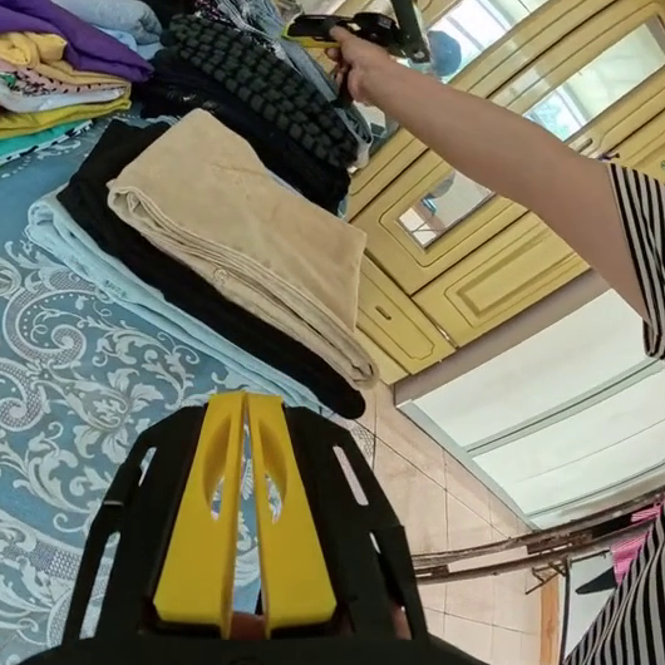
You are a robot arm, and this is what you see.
Give me the depth of the spot at pixel column 434, row 412.
[1] 65 centimetres
[2] 109 centimetres
[3] 39 centimetres
[4] 181 centimetres

[4]

What's the depth of the spot at pixel column 221, row 321 in this frame?
[1] 31 centimetres
[2] 19 centimetres
[3] 11 centimetres

[1]

Measure how far the spot at pixel column 481, row 407 and the spot at pixel column 221, row 321 are from each other.
[1] 1346 centimetres
[2] 677 centimetres
[3] 171 centimetres
[4] 341 centimetres

[3]

Which is nearer to us in this shot, the spot at pixel column 481, row 407 or the spot at pixel column 457, row 299?
[1] the spot at pixel column 457, row 299
[2] the spot at pixel column 481, row 407

[1]

Is the spot at pixel column 328, row 245 further back in the scene than the spot at pixel column 474, row 286?
[1] No
[2] Yes

[1]

how far the spot at pixel column 328, row 245 from the spot at pixel column 474, row 286
[1] 163 centimetres
[2] 109 centimetres

[2]

For the log: distance between the spot at pixel column 434, row 412 and the spot at pixel column 457, row 299?
[1] 32 centimetres
[2] 64 centimetres

[2]

Depth reading at the spot at pixel column 28, row 163?
[1] 17 centimetres
[2] 32 centimetres
[3] 9 centimetres

[2]

